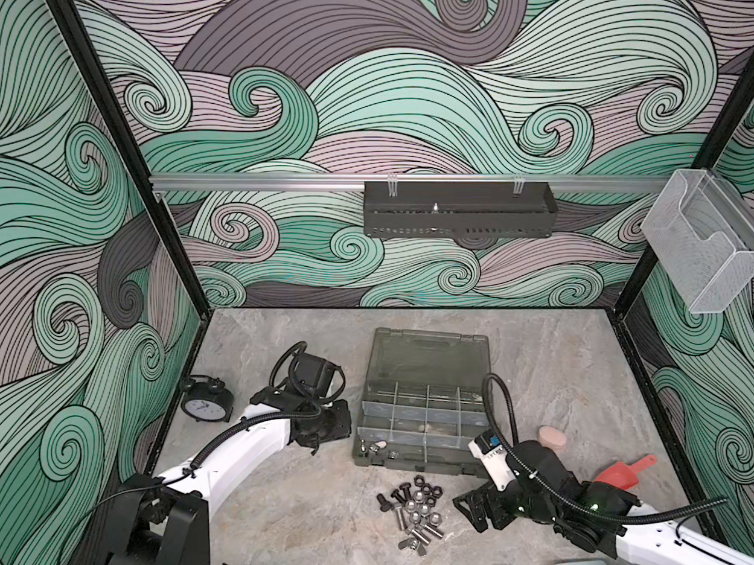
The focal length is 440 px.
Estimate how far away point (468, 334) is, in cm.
117.1
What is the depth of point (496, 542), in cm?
84.1
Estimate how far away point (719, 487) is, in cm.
91.1
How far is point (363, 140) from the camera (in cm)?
92.0
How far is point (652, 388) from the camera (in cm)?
112.9
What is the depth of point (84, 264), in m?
0.798
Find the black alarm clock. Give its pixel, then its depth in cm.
(206, 399), 93.8 cm
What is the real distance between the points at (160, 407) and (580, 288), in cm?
115.0
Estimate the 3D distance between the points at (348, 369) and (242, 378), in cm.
26.0
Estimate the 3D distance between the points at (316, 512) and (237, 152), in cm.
77.0
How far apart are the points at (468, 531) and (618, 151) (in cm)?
84.6
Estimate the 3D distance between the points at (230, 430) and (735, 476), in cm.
95.5
